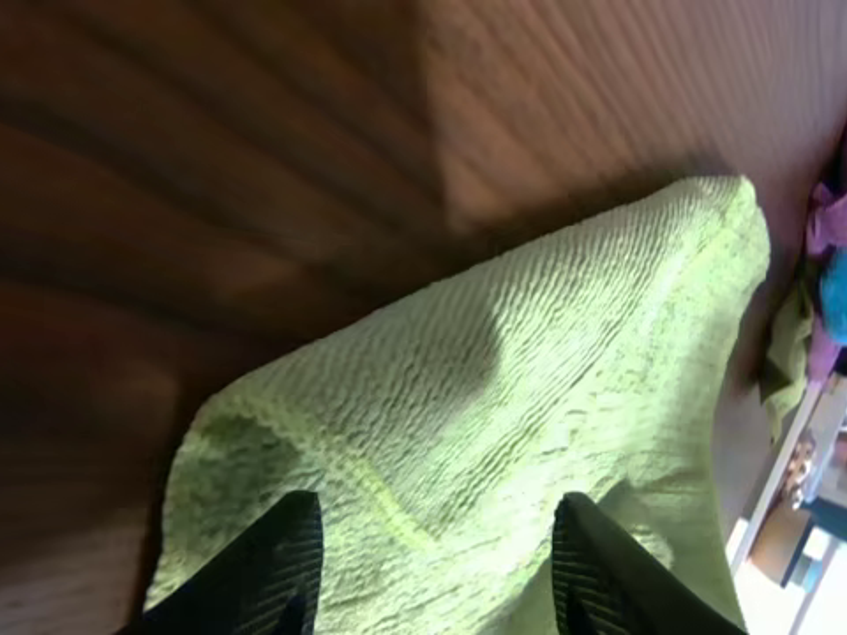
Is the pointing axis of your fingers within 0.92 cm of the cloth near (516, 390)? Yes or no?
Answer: No.
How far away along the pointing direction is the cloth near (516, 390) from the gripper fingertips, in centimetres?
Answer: Still 3.2 cm.
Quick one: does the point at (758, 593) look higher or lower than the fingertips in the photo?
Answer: The point at (758, 593) is lower in the photo.
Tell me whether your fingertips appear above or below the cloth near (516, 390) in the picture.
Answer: In the picture, the fingertips are below the cloth near (516, 390).
